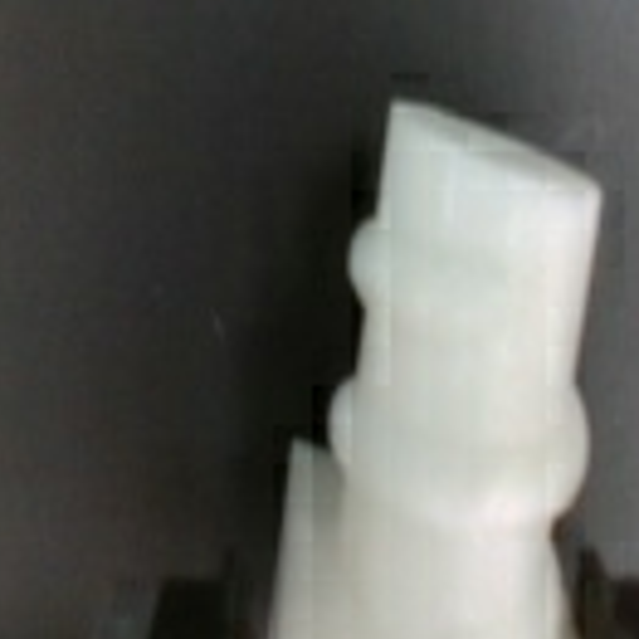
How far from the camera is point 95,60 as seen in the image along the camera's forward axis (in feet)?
0.286

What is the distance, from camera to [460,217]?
0.067m

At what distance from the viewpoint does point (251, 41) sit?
0.284 feet

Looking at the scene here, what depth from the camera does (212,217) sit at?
0.294 ft

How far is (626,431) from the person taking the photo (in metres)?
0.093

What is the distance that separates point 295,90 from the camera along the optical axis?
0.087m

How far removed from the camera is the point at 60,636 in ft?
0.319

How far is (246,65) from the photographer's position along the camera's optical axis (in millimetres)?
87

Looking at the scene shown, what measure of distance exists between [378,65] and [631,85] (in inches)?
1.16

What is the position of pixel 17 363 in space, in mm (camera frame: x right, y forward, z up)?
(-35, 92, -3)

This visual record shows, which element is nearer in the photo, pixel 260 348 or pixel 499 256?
pixel 499 256

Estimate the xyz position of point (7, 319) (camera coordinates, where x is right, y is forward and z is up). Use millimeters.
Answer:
(-36, 92, 0)

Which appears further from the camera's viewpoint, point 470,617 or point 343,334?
point 343,334

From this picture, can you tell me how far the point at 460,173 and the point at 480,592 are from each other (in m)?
0.021

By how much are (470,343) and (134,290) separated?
42mm

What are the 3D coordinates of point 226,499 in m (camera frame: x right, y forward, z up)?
(-0.011, 0.095, -0.012)

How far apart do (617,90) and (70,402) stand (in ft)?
0.220

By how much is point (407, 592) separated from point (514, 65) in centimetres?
3.7

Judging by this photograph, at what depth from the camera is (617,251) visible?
0.090 m

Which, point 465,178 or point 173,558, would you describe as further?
point 173,558
